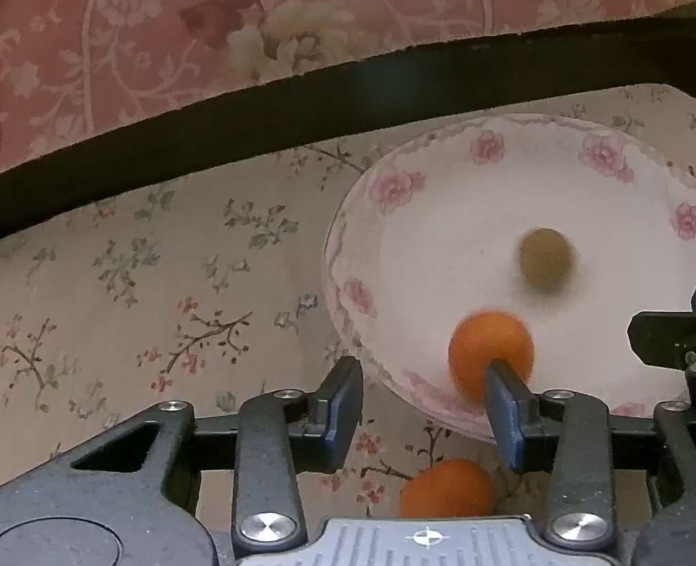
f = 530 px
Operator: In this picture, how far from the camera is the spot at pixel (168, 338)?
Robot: About 10.0 inches
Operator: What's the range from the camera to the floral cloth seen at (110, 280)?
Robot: About 11.2 inches
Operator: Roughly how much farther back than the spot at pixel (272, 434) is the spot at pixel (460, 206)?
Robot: About 6.5 inches
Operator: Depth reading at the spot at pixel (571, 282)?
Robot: About 8.9 inches
